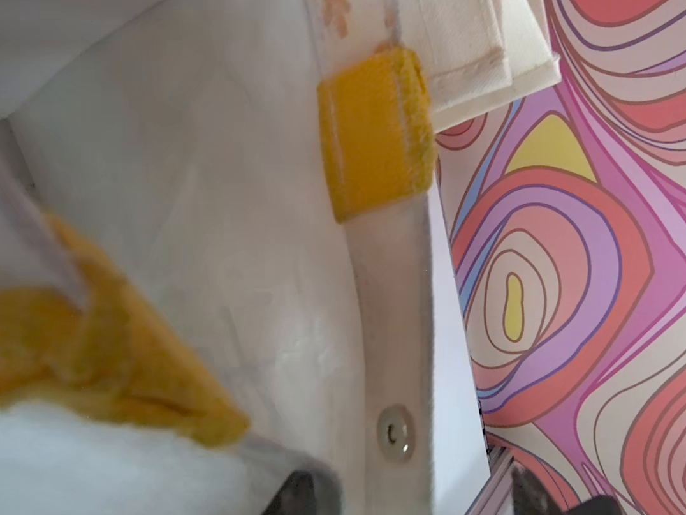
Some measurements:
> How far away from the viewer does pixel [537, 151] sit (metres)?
Looks like 0.516 metres.
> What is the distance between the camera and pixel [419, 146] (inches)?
Depth: 4.7 inches.
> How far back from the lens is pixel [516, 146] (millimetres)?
Around 535 millimetres.
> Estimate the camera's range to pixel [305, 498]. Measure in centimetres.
Its depth is about 9.3 centimetres.
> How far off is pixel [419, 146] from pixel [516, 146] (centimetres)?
Roughly 47.6 centimetres in a straight line.
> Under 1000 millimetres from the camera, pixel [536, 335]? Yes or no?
Yes.
